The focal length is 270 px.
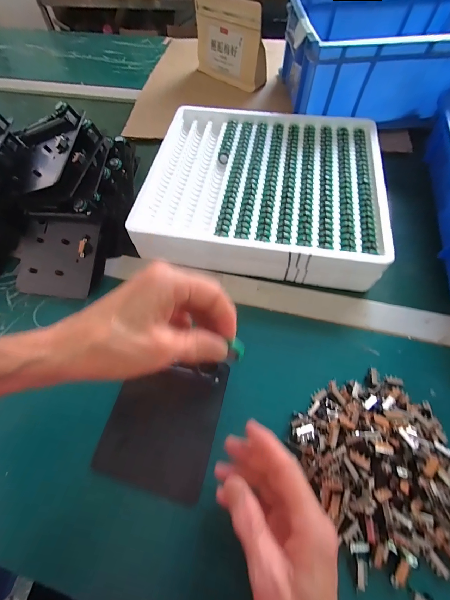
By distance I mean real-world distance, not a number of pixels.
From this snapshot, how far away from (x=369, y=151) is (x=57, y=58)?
849mm

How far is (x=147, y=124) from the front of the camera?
536mm

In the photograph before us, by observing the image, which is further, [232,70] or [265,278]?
[232,70]

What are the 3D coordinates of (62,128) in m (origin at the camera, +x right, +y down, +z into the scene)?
(-0.216, -0.227, 0.342)

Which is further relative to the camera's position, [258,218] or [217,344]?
[258,218]

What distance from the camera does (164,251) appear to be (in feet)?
1.15

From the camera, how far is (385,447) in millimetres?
231

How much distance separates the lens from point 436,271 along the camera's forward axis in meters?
0.38

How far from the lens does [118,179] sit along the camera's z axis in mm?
391

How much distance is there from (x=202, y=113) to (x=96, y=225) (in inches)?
11.08

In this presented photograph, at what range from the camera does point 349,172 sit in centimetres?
38.7

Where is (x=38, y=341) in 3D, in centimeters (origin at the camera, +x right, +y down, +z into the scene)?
(-11.0, 2.4, 15.1)

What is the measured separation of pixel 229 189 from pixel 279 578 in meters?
0.39

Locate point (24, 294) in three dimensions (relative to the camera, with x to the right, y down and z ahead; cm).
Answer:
(-27.1, -0.8, 34.5)

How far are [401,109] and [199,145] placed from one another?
0.36 metres

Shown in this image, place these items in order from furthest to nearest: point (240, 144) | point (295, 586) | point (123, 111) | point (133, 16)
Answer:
1. point (133, 16)
2. point (123, 111)
3. point (240, 144)
4. point (295, 586)

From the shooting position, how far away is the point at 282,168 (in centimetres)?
39.3

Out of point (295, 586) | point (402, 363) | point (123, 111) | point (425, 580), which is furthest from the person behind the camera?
point (123, 111)

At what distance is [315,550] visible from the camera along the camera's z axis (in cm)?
17.0

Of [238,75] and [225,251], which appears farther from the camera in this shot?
[238,75]

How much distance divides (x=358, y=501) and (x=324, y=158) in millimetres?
417

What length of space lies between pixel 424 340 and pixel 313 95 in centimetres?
41.5

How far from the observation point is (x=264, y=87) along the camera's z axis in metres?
0.60
